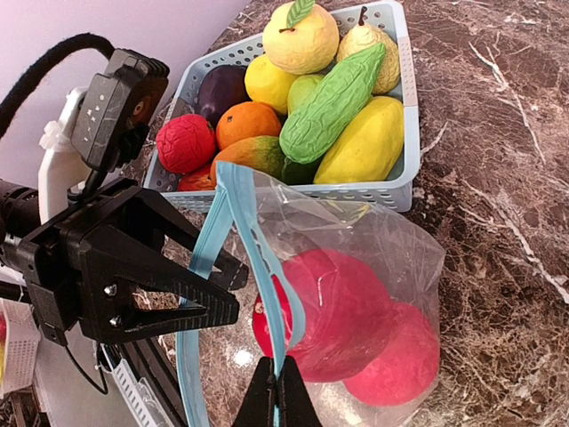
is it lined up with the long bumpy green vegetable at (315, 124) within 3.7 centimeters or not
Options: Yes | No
No
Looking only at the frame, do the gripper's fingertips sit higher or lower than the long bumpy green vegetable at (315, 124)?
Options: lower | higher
lower
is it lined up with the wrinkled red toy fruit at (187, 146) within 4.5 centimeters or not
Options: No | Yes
No
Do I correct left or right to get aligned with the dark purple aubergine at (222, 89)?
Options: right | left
left
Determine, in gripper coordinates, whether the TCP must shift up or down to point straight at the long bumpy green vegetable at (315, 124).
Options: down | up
up
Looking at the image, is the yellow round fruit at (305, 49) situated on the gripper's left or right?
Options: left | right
right
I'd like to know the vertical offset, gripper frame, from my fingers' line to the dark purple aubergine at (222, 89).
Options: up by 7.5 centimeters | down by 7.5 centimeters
up by 7.5 centimeters
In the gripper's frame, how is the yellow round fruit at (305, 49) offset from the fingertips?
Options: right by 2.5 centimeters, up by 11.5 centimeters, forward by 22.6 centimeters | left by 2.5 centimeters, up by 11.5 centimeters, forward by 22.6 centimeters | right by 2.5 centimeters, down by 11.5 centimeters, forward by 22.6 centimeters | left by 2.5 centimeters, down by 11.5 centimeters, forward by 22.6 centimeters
right by 2.5 centimeters, up by 11.5 centimeters, forward by 22.6 centimeters
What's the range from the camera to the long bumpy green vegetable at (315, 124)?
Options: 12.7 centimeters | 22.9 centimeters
22.9 centimeters
